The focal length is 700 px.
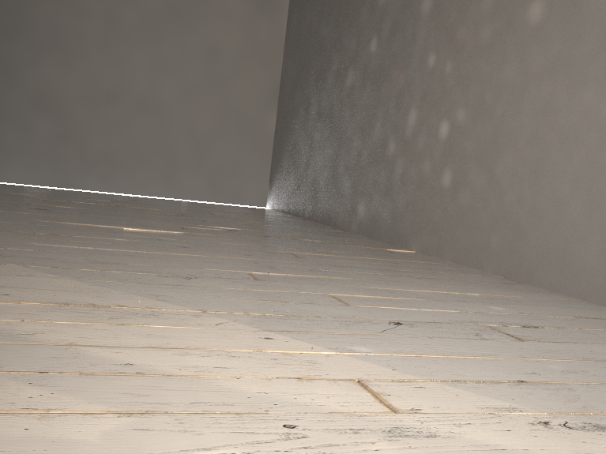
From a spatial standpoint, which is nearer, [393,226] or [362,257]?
[362,257]

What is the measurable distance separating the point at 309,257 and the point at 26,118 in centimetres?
389

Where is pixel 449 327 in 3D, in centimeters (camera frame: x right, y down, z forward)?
(35, 24, 173)

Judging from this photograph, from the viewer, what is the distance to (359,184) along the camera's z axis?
445cm

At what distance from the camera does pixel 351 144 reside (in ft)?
15.2

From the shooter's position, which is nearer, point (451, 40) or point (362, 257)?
point (362, 257)

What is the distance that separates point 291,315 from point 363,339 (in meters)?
0.22

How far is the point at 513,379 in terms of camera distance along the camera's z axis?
4.27ft

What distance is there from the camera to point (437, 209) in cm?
349

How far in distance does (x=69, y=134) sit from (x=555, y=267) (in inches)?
177

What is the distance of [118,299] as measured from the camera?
5.24 feet

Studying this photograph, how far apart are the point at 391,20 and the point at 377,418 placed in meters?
3.54

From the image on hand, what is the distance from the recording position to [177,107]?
20.3 feet

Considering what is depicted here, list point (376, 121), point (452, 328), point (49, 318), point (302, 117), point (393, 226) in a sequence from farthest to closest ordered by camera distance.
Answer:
point (302, 117) > point (376, 121) > point (393, 226) > point (452, 328) > point (49, 318)

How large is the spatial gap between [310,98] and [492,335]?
13.3 feet

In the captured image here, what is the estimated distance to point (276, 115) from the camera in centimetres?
643

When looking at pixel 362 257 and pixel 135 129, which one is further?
pixel 135 129

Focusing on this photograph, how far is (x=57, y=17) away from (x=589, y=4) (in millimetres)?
4637

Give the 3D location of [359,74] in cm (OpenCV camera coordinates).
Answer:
(38, -102, 460)

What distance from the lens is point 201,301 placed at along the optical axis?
66.7 inches

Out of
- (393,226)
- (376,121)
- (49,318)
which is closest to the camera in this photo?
(49,318)

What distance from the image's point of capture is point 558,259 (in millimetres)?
2620

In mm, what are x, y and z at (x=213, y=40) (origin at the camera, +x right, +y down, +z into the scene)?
(-812, -1692, 6215)
